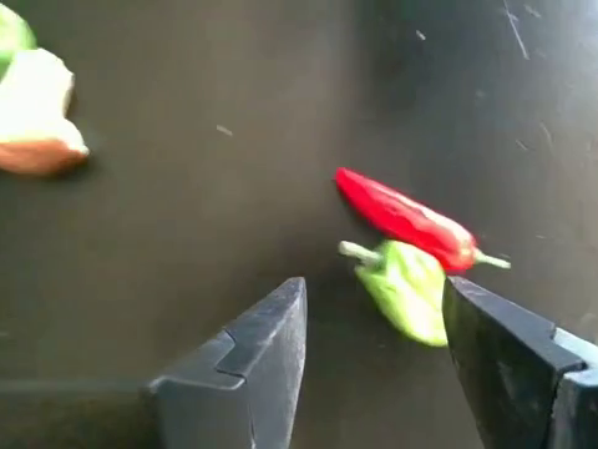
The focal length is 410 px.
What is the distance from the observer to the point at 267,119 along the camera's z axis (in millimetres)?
150

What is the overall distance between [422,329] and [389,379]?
28 millimetres

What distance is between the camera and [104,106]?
151 millimetres

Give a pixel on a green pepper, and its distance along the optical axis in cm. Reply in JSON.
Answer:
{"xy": [403, 289], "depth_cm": 12.6}

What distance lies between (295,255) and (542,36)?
0.13 m

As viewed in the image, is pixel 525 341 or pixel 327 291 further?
pixel 327 291

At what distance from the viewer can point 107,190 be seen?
148 millimetres

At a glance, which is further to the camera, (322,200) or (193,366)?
(322,200)

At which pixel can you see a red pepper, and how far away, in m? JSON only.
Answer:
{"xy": [405, 218], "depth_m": 0.134}

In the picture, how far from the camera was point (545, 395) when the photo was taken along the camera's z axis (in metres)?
0.06

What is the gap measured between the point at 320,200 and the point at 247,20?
0.237ft

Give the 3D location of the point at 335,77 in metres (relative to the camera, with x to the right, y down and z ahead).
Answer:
(0.014, -0.055, 0.150)

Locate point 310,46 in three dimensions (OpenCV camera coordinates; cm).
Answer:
(0.5, -6.6, 15.1)

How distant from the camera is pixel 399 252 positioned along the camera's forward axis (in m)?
0.13

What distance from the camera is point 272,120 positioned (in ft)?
0.49

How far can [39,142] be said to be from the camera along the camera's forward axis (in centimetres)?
13.3

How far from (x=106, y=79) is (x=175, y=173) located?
4.2 cm

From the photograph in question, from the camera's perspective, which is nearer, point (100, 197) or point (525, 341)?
point (525, 341)

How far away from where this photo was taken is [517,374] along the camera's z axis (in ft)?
0.22
